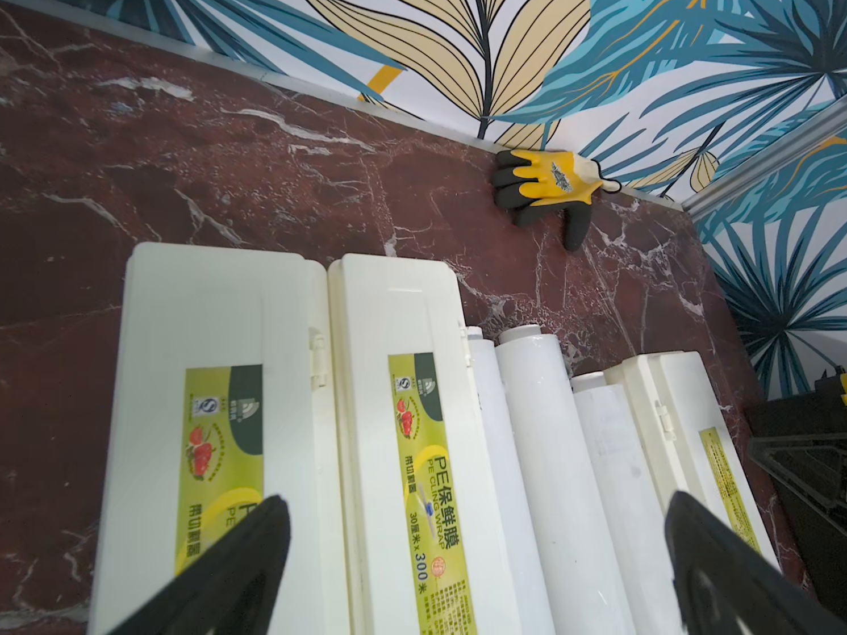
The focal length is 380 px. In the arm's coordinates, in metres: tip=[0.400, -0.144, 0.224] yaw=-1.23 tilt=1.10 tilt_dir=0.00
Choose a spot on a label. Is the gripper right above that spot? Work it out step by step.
Label: pixel (441, 581)
Where the gripper would land: (337, 519)
Error right in the image ≈ 0.054 m
Error up in the image ≈ -0.024 m
Image right, in the arm's axes = (cos(yaw), sin(yaw)) = (cos(-1.23), sin(-1.23)) = (0.334, -0.942)
Image up, in the arm's axes = (-sin(yaw), cos(yaw)) = (0.942, 0.334)
Move = error right · image right + error up · image up = 0.054 · (0.334, -0.942) + (-0.024) · (0.942, 0.334) = (-0.005, -0.059) m
Target = tip + move = (0.400, -0.144) + (-0.005, -0.059) = (0.395, -0.203) m
Distance to move = √((-0.005)² + (-0.059)²) = 0.059 m
Lined up (within 0.02 m)? 0.059 ≥ 0.02, so no
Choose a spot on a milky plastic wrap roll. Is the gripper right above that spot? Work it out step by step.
Milky plastic wrap roll: pixel (585, 588)
Where the gripper would land: (337, 519)
Error right in the image ≈ 0.190 m
Error up in the image ≈ -0.039 m
Image right, in the arm's axes = (cos(yaw), sin(yaw)) = (cos(-1.23), sin(-1.23)) = (0.334, -0.942)
Image up, in the arm's axes = (-sin(yaw), cos(yaw)) = (0.942, 0.334)
Move = error right · image right + error up · image up = 0.190 · (0.334, -0.942) + (-0.039) · (0.942, 0.334) = (0.027, -0.192) m
Target = tip + move = (0.400, -0.144) + (0.027, -0.192) = (0.427, -0.336) m
Distance to move = √(0.027² + (-0.192)²) = 0.194 m
Lined up (within 0.02 m)? 0.194 ≥ 0.02, so no
